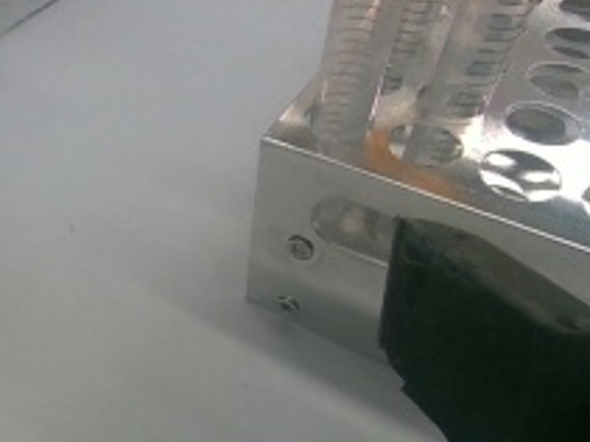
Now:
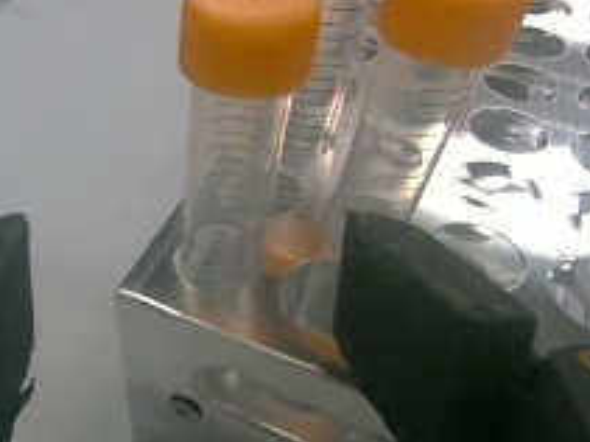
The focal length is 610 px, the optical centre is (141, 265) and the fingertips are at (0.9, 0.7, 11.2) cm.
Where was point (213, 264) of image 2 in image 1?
[340, 117]
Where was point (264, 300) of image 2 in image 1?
[377, 147]
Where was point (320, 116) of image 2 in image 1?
[429, 0]
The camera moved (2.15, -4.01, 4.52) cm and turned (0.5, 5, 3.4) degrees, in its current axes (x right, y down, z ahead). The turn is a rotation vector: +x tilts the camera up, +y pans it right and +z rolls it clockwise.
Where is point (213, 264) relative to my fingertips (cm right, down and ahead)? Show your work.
Same point in image 1: (340, 117)
Lens distortion: small
Corrected for the turn = (340, 117) rotated by (-0.5, -5, -3.4) degrees = (274, 116)
Parallax in y = 116 - 264 = -148 px
Pixels from centre = 116 - 265 = -149 px
Depth = (focal length * move down - pixels from centre * move ahead) / parallax = (610 * (-4.01) - (-149) * 4.52) / (-148) = (-2446.1 - (-673.48)) / (-148) = -1772.62 / (-148) = 12.0 cm
Right of the camera = (x - centre x) * depth / focal length = (213 - 141) * 12.0 / 610 = 1.4 cm
Down from the camera = (y - centre y) * depth / focal length = (264 - 265) * 12.0 / 610 = 0.0 cm
From the fingertips = (right, down, depth) - fingertips = (1.4, 0.0, 12.0) - (0.9, 0.7, 11.2) = (0.5, -0.7, 0.8) cm
Would the fingertips close on that exact spot? maybe
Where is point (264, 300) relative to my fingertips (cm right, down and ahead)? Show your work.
Same point in image 1: (377, 147)
Lens distortion: small
Corrected for the turn = (377, 147) rotated by (-0.5, -5, -3.4) degrees = (310, 144)
Parallax in y = 144 - 300 = -156 px
Pixels from centre = 144 - 265 = -121 px
Depth = (focal length * move down - pixels from centre * move ahead) / parallax = (610 * (-4.01) - (-121) * 4.52) / (-156) = (-2446.1 - (-546.92)) / (-156) = -1899.18 / (-156) = 12.2 cm
Right of the camera = (x - centre x) * depth / focal length = (264 - 141) * 12.2 / 610 = 2.5 cm
Down from the camera = (y - centre y) * depth / focal length = (300 - 265) * 12.2 / 610 = 0.7 cm
From the fingertips = (right, down, depth) - fingertips = (2.5, 0.7, 12.2) - (0.9, 0.7, 11.2) = (1.6, 0.0, 1.0) cm
Would the fingertips close on that exact spot? maybe
